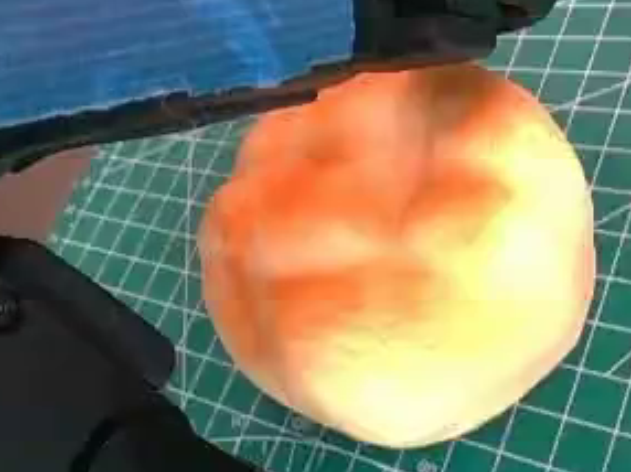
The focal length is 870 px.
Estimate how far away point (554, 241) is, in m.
0.146
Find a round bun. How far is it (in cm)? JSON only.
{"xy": [398, 252], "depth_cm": 14.3}
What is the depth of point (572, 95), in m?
0.196
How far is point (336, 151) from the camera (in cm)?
15.2
